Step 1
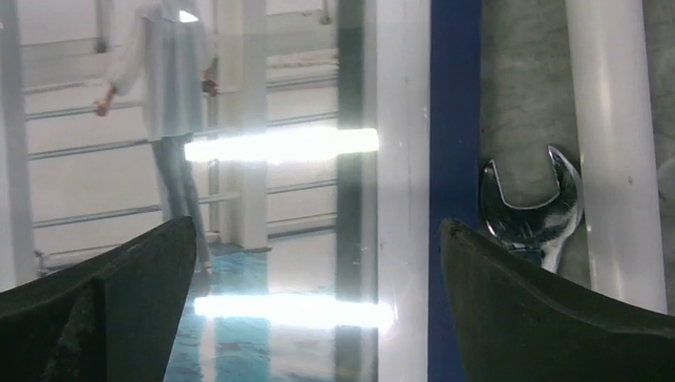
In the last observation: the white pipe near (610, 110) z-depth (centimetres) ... 16.9
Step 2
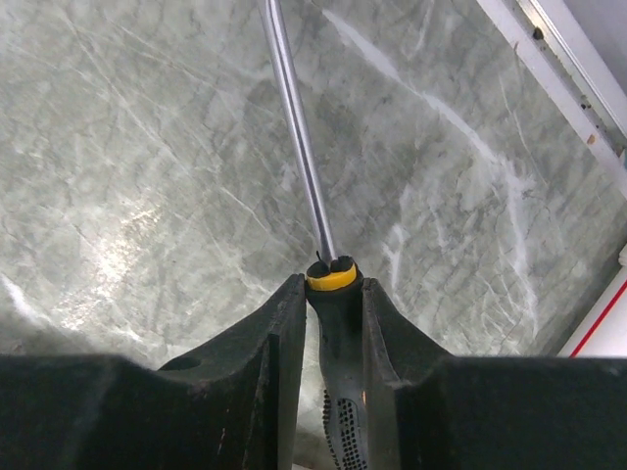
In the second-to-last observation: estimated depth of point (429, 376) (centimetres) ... 21.5
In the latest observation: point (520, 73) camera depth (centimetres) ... 15.1
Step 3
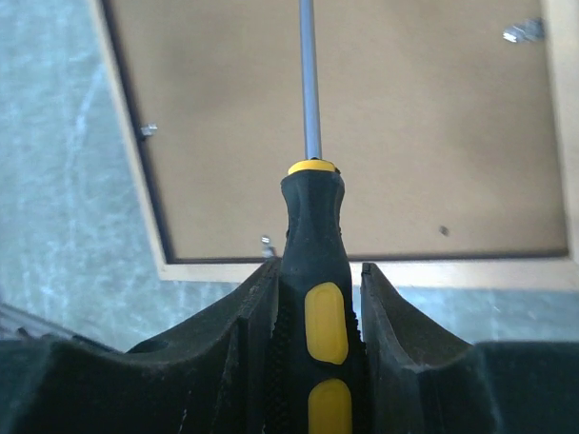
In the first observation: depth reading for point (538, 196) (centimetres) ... 20.4
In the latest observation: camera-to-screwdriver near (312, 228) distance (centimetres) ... 12.8
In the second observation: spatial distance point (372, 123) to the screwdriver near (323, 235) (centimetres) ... 4.4
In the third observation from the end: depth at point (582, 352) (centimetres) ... 6.7
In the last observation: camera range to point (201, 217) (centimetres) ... 33.9
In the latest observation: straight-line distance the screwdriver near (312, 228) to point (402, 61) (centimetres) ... 12.4
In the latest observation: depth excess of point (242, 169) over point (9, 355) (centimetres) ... 26.1
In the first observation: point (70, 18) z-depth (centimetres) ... 26.0
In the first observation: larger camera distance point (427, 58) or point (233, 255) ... point (233, 255)
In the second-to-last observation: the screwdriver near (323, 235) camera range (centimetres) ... 14.0
